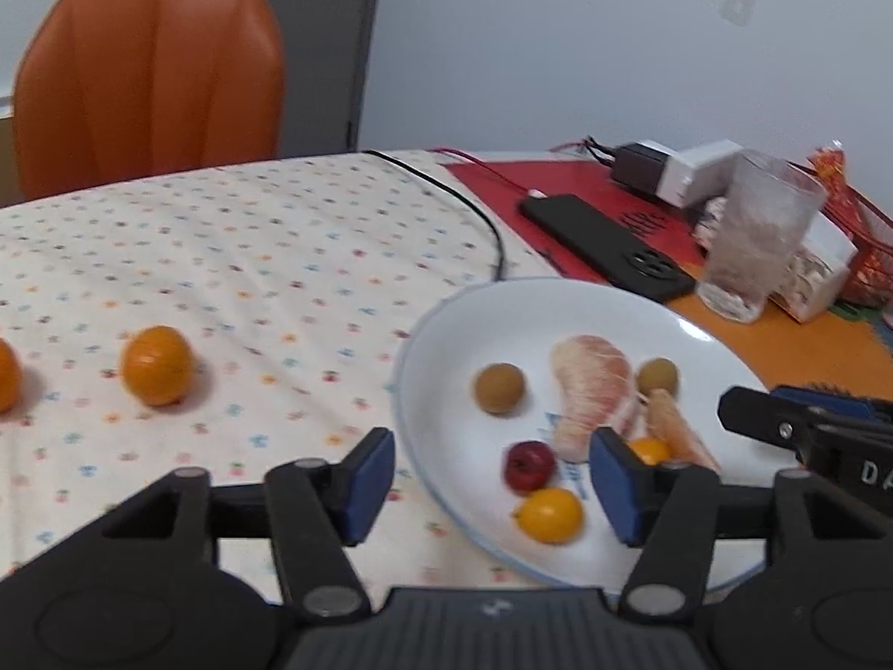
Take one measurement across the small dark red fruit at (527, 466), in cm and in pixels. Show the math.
True size ≈ 2.5 cm
Edge pixels: (503, 477), (554, 455)
Size in the image = √((554 - 503)² + (477 - 455)²) = 56 px
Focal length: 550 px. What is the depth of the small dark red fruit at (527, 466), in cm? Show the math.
Depth = focal length · true size / size in the image = 550 · 2.5 / 56 = 24.6 cm
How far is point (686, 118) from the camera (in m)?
0.844
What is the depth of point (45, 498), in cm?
17.8
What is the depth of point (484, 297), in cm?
31.1
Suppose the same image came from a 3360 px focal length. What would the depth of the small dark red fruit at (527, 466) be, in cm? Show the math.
Depth = focal length · true size / size in the image = 3360 · 2.5 / 56 = 150.0 cm
